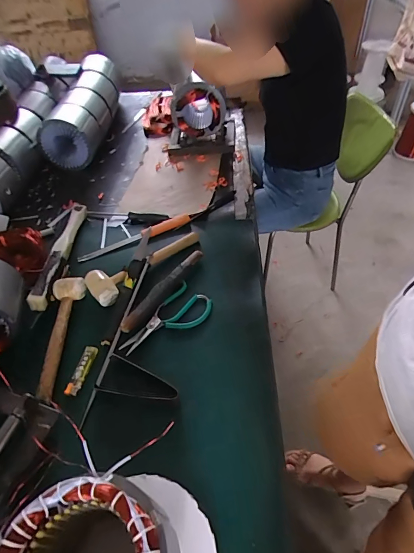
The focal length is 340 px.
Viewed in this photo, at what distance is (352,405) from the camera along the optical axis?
0.589 m

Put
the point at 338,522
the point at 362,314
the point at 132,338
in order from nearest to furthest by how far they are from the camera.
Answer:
the point at 132,338 → the point at 338,522 → the point at 362,314

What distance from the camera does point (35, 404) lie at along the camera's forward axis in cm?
53.2

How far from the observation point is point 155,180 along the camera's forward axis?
1041 mm

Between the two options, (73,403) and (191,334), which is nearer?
(73,403)

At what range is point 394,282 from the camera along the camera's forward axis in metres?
1.592

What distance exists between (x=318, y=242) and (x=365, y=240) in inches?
14.32

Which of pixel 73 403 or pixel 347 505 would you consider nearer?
pixel 73 403

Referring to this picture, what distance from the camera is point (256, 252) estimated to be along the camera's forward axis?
0.783 metres

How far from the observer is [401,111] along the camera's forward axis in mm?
2244

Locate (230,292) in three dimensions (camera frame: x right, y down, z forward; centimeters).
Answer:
(4.9, 3.2, 70.9)

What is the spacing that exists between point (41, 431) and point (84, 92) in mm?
1112

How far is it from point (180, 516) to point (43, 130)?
103.1 centimetres

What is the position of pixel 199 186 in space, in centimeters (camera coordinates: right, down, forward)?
(-2.1, -25.9, 98.7)

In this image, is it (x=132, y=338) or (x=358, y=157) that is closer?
(x=132, y=338)

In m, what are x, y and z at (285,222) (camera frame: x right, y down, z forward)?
(0.300, -0.204, 1.301)

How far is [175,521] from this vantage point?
17.01 inches

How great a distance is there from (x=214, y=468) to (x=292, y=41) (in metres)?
1.008

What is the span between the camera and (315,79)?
104.5cm

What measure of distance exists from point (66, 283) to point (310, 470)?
0.965m

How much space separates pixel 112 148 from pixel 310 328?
1112 millimetres

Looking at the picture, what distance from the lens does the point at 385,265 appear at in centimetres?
167.3

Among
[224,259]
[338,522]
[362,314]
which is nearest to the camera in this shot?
[224,259]
